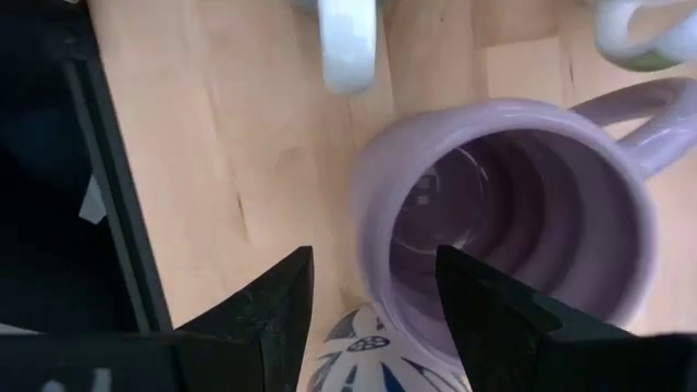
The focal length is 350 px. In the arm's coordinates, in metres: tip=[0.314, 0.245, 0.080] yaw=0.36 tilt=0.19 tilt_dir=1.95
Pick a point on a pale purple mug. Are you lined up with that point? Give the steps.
Pale purple mug: pixel (499, 178)
Spot straight below the gripper: (380, 258)
Offset right in the picture ≈ 0.067 m
Offset up in the picture ≈ 0.018 m
Picture right, in the arm's axes = (cos(yaw), sin(yaw)) = (cos(0.36), sin(0.36)) = (0.936, 0.352)
Picture up, in the arm's axes = (-sin(yaw), cos(yaw)) = (-0.352, 0.936)
Move = offset right × picture right + offset up × picture up = 0.067 × (0.936, 0.352) + 0.018 × (-0.352, 0.936) = (0.056, 0.040) m
New position = tip + move = (0.314, 0.245) + (0.056, 0.040) = (0.370, 0.285) m
Distance to move = √(0.056² + 0.040²) = 0.069 m
Lined up (within 0.02 m)? 0.069 ≥ 0.02, so no
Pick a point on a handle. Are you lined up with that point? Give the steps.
Handle: pixel (350, 17)
Spot straight below the gripper: (380, 258)
Offset right in the picture ≈ -0.010 m
Offset up in the picture ≈ 0.067 m
Picture right, in the arm's axes = (cos(yaw), sin(yaw)) = (cos(0.36), sin(0.36)) = (0.936, 0.352)
Picture up, in the arm's axes = (-sin(yaw), cos(yaw)) = (-0.352, 0.936)
Move = offset right × picture right + offset up × picture up = -0.010 × (0.936, 0.352) + 0.067 × (-0.352, 0.936) = (-0.033, 0.059) m
New position = tip + move = (0.314, 0.245) + (-0.033, 0.059) = (0.281, 0.304) m
Distance to move = √((-0.033)² + 0.059²) = 0.068 m
Lined up (within 0.02 m)? 0.068 ≥ 0.02, so no
